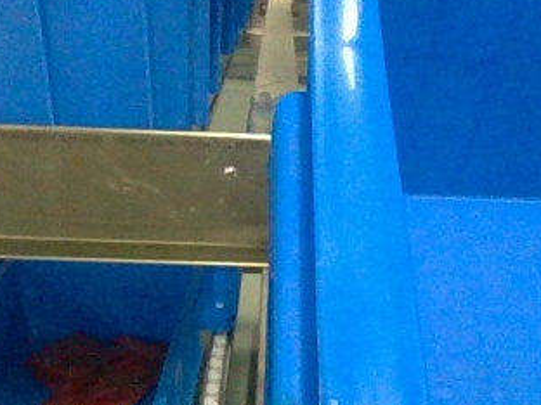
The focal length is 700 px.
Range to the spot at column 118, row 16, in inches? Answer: 18.0 inches.
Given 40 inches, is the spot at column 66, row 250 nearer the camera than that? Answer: Yes.
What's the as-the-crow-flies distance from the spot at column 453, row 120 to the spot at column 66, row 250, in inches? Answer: 12.8 inches.
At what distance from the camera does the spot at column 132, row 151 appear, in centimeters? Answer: 49.2 centimeters.
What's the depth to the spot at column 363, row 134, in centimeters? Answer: 13.0 centimeters.
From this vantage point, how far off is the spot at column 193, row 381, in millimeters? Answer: 938 millimeters.
